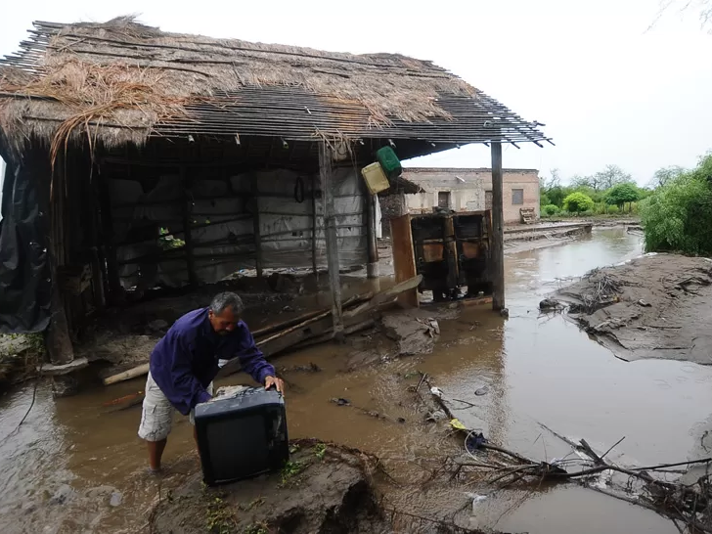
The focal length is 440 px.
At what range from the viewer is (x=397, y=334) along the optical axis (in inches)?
270

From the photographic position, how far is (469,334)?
722cm

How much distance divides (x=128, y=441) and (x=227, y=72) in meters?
5.89

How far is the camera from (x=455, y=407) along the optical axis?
4.77 m

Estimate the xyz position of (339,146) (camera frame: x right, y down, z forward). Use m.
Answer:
(-0.23, -1.84, 6.70)

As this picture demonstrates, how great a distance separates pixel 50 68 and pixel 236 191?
4.07m

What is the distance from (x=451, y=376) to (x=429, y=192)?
19.8m

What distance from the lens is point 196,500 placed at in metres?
2.63

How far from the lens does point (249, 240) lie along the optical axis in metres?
10.2

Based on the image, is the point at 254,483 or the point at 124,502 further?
the point at 124,502

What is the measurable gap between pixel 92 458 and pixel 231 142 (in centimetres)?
463

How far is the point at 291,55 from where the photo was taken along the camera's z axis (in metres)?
9.09

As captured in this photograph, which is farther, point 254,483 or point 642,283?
point 642,283

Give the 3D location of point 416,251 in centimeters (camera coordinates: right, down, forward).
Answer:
(111, -28, 800)

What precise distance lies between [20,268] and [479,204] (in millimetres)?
23856

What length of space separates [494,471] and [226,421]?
7.16 feet

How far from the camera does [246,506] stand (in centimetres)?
252

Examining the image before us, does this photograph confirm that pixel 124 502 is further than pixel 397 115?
No

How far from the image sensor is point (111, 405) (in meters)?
5.26

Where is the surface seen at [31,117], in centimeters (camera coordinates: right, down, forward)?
(-363, -167, 508)

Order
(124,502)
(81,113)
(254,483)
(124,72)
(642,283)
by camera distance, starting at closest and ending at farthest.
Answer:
(254,483)
(124,502)
(81,113)
(124,72)
(642,283)

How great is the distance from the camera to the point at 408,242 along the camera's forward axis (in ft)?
25.9

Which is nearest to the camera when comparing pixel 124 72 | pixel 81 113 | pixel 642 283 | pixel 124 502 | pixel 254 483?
pixel 254 483
